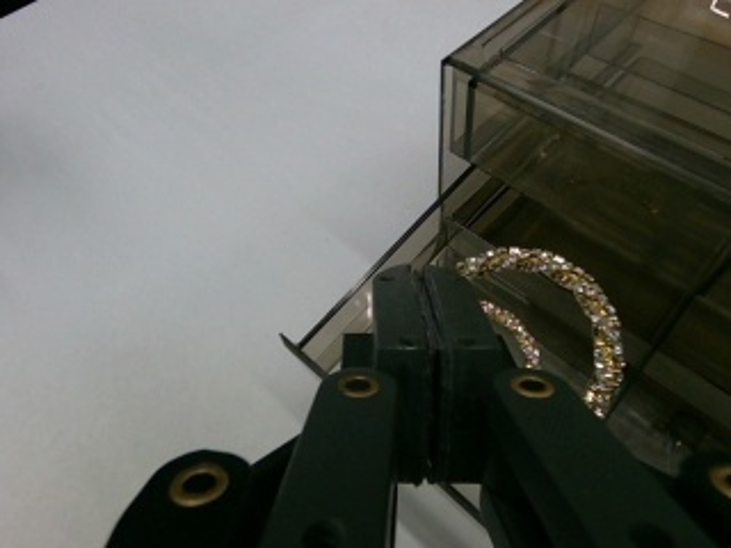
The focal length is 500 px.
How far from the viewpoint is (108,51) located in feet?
1.124

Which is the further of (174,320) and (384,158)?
(384,158)

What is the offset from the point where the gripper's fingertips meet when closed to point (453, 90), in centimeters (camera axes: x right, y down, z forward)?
(1.3, -5.7, 2.3)

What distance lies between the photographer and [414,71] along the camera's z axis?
29.4 centimetres

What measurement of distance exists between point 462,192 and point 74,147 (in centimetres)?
24.5

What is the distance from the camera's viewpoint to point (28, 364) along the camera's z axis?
21.7 centimetres

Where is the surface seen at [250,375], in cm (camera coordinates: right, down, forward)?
(-4.7, 4.1, 20.2)

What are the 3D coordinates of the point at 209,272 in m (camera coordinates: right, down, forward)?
(-0.073, -0.001, 0.232)

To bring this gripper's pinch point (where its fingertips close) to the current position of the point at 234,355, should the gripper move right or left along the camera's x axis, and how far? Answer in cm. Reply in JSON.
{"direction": "left", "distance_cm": 6.5}

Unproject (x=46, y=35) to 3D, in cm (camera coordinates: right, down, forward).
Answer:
(-23.3, -17.5, 36.4)

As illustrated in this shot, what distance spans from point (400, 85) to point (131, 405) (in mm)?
218

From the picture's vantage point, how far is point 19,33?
0.370 meters

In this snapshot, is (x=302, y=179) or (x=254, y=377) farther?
(x=302, y=179)

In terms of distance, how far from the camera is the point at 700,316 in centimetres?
18.9

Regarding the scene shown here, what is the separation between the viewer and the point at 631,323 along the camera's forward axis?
192 millimetres

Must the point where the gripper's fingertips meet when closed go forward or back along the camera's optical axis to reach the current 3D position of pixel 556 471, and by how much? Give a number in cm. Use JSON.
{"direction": "back", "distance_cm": 5.8}

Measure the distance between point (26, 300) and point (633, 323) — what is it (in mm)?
269

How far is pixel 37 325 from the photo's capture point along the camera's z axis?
0.227 meters

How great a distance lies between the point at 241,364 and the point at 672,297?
17.6 cm

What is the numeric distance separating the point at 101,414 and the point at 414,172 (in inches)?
6.97

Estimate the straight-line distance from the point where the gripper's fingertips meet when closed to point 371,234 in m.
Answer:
0.124

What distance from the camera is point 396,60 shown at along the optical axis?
11.84 inches

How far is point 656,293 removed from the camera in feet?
0.644

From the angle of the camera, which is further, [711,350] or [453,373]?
[711,350]

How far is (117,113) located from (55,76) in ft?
0.237

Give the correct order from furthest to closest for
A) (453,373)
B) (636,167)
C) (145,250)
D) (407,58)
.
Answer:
(407,58)
(145,250)
(636,167)
(453,373)

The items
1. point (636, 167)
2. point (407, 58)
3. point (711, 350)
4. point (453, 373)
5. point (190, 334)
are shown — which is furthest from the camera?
point (407, 58)
